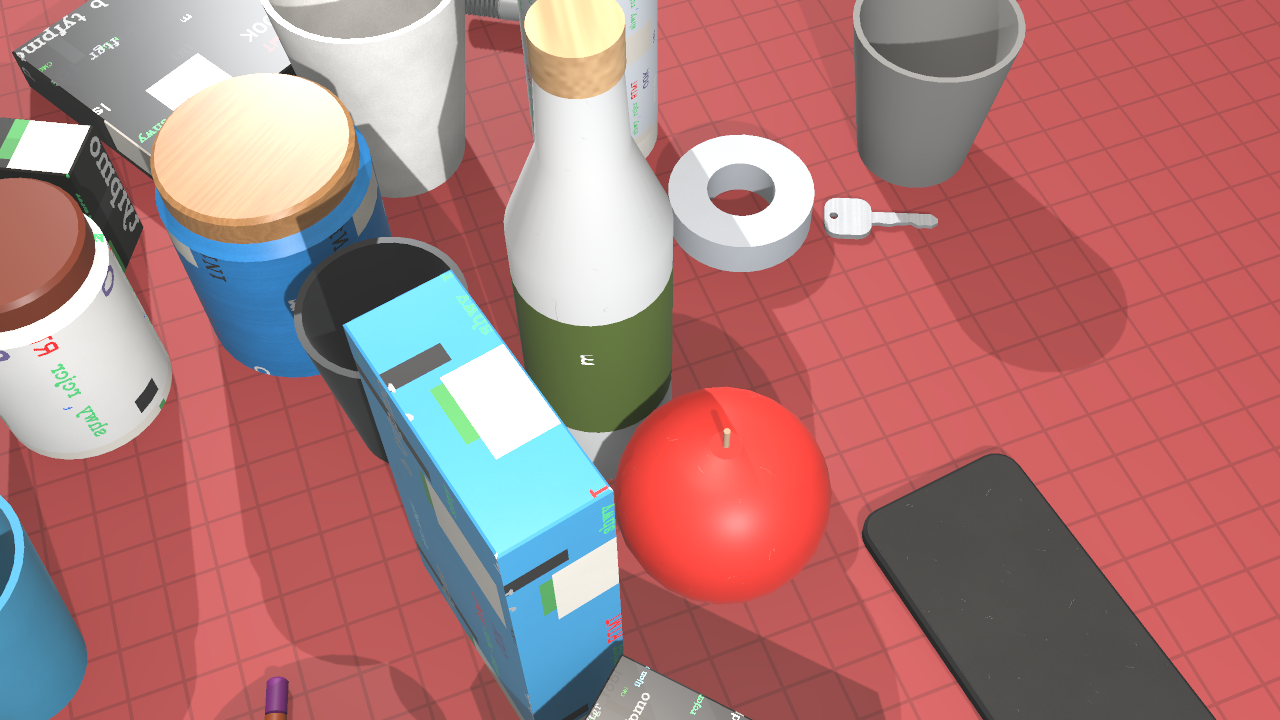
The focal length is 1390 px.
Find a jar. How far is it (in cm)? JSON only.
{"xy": [263, 204], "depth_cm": 53.4}
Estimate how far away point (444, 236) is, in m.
0.67
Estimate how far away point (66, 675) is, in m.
0.53
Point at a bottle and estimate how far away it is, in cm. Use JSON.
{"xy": [590, 236], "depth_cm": 46.4}
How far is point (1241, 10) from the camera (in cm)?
74.1
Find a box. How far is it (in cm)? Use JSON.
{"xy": [495, 497], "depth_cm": 39.2}
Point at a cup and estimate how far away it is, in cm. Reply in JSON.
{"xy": [919, 109], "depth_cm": 62.1}
